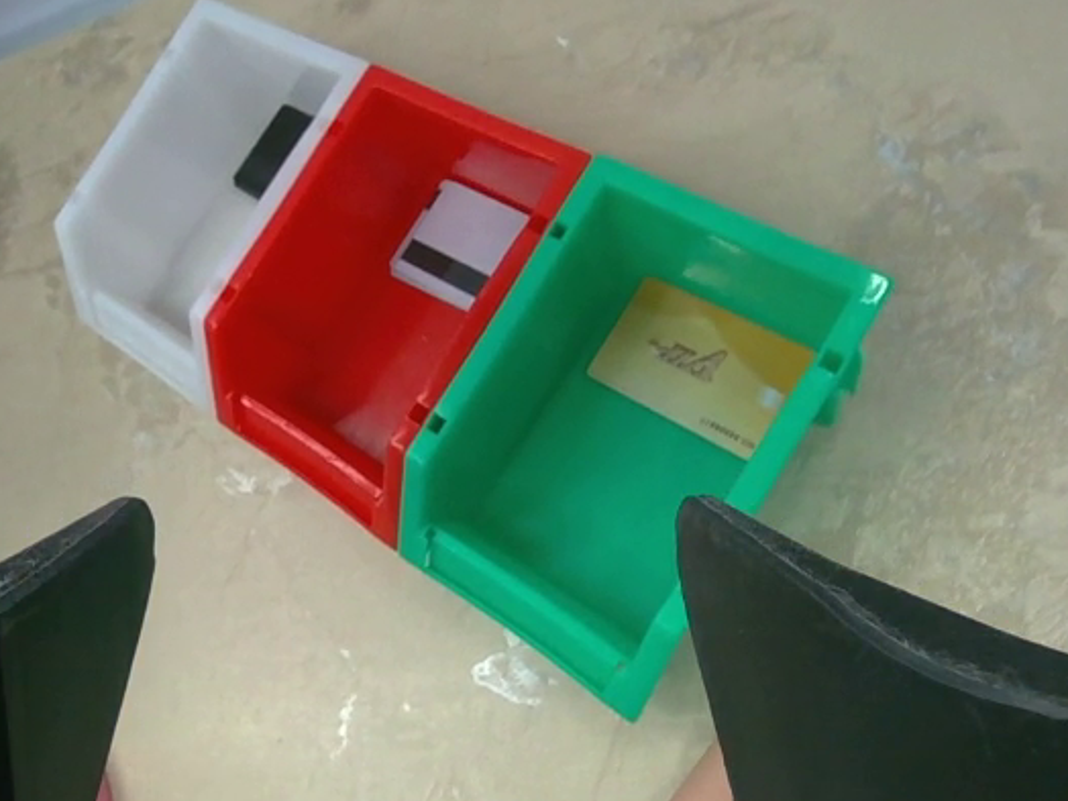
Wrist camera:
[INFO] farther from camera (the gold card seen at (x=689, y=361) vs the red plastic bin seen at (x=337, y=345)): The red plastic bin
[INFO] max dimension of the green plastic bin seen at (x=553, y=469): 18.2 centimeters
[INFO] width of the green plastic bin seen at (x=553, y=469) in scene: 11.8 centimeters
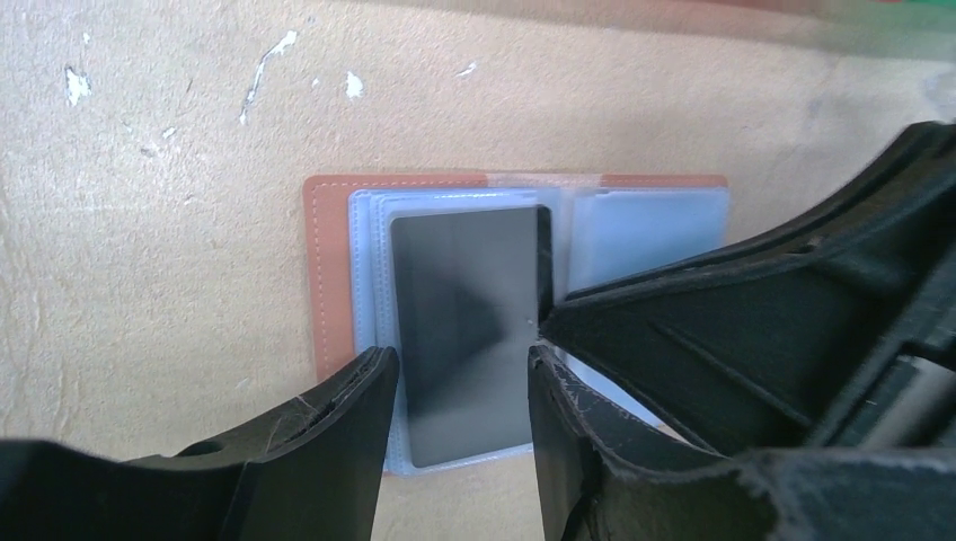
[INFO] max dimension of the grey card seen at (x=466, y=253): 8.5 centimeters
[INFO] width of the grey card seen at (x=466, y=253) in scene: 4.6 centimeters
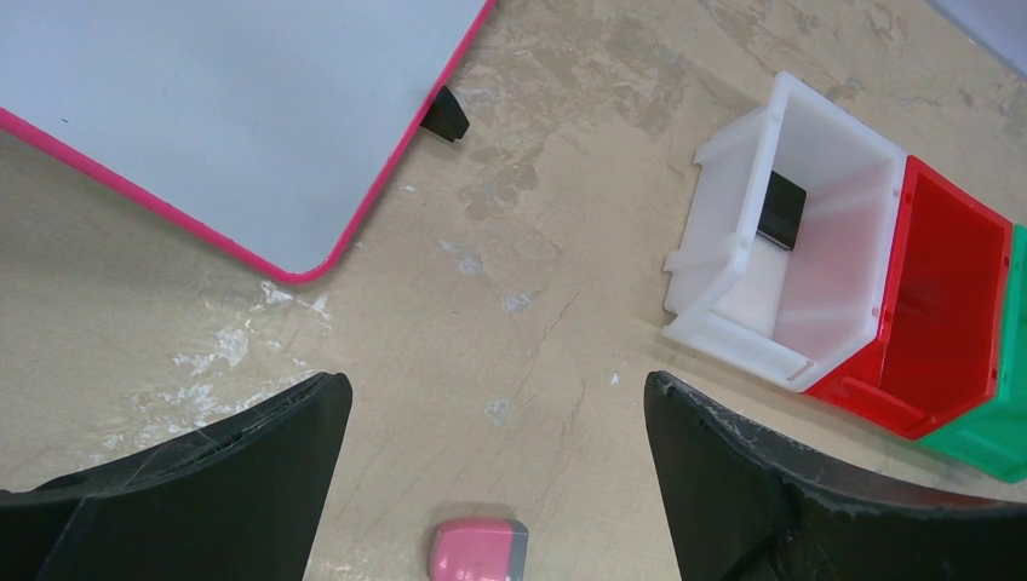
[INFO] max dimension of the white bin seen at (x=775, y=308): 18.8 centimeters
